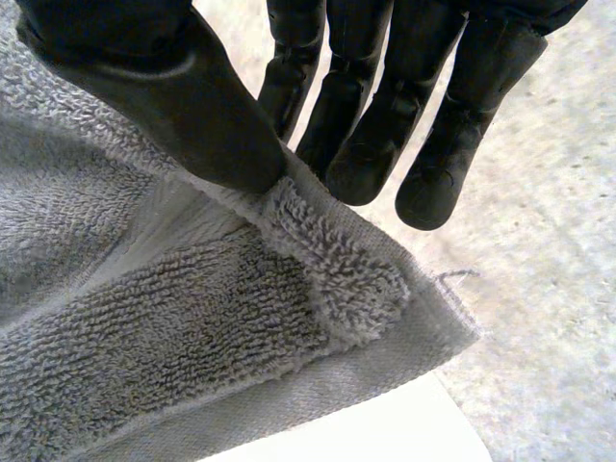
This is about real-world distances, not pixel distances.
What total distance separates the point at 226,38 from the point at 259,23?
0.313 ft

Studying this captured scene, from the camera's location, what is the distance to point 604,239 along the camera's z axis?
0.509 m

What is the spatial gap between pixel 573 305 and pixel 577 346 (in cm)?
6.0

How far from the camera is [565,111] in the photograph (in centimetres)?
51.8

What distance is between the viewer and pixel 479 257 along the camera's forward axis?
0.598 meters

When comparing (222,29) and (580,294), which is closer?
(580,294)

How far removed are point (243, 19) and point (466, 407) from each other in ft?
2.843

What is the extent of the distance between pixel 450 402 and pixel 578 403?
0.597 ft

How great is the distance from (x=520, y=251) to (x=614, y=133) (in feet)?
0.637

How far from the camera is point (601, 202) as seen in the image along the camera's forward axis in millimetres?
507

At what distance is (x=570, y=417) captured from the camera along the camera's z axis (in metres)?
0.553

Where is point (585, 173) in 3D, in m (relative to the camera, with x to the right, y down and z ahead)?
(0.384, -0.074, 0.512)

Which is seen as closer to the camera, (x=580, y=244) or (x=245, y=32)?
(x=580, y=244)

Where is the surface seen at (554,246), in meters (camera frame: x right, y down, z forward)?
(0.360, 0.027, 0.541)

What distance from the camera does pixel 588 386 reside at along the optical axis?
537mm

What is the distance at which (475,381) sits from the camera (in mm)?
622

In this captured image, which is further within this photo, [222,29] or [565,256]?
[222,29]

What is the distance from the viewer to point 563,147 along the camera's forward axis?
52.3cm

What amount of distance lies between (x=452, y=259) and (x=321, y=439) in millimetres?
357

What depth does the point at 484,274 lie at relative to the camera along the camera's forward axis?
597 millimetres

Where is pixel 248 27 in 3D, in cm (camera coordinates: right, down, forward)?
(-11.8, -42.4, 79.6)
